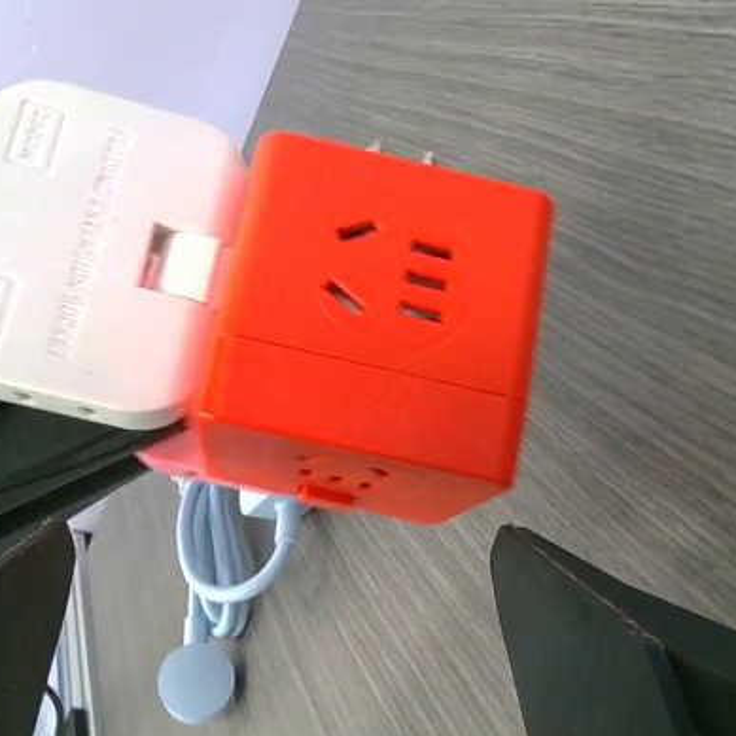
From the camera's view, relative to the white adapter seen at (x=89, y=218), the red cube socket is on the right.
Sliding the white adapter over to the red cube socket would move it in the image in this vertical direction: down.
